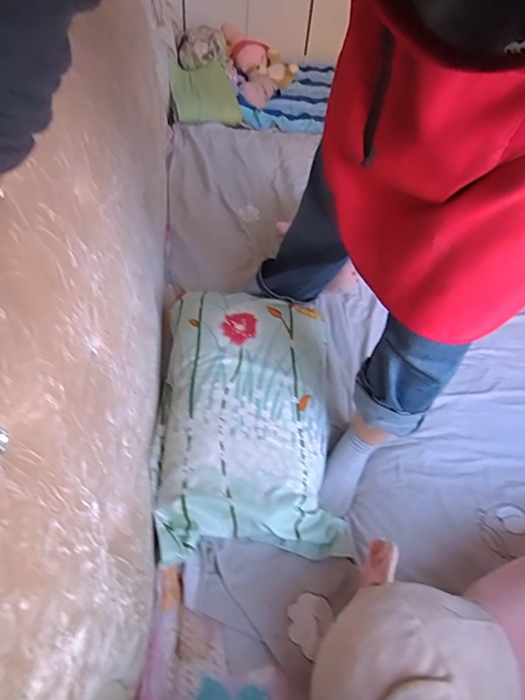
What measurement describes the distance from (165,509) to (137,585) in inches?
5.57

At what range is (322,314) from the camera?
1.17 meters

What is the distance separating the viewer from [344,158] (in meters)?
0.59

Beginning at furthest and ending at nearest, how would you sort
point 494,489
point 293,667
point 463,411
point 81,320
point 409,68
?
point 463,411
point 494,489
point 293,667
point 81,320
point 409,68

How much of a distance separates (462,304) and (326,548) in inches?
19.15

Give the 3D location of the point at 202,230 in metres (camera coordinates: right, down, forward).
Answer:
(-0.181, -0.362, 1.378)

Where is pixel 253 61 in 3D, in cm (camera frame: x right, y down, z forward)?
(-4.3, -147.0, 231.9)

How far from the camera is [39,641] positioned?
36.5 cm

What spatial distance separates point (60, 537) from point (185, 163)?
4.707 feet

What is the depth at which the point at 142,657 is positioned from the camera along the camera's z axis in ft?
2.00

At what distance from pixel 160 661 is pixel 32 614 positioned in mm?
358

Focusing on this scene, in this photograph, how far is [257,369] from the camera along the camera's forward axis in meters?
0.90

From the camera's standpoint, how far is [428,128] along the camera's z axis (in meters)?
0.46

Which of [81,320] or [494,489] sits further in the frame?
[494,489]

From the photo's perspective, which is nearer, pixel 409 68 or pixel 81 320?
pixel 409 68

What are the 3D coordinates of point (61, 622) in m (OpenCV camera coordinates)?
(-0.177, 0.241, 0.401)

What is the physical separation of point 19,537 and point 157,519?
38.8cm

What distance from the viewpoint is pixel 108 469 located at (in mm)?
575

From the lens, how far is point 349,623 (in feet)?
2.02

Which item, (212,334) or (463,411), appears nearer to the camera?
(212,334)

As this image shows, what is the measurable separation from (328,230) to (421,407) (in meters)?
0.34

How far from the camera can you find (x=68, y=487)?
453 millimetres

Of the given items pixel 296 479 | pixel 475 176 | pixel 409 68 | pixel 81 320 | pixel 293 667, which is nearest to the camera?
pixel 409 68
